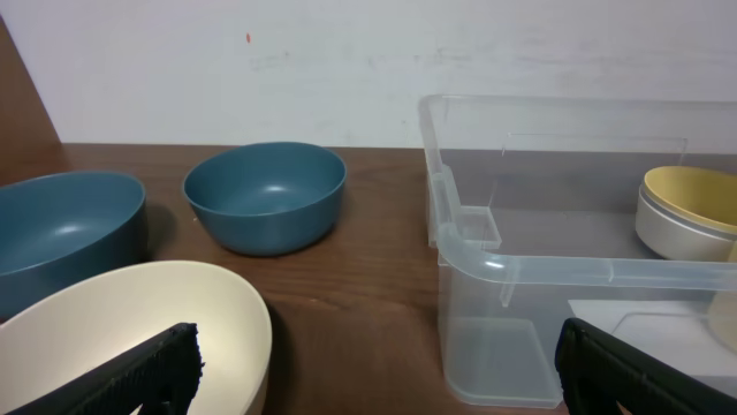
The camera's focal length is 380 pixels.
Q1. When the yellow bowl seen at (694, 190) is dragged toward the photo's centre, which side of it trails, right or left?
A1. right

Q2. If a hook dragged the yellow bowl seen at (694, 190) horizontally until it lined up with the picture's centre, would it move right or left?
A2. left

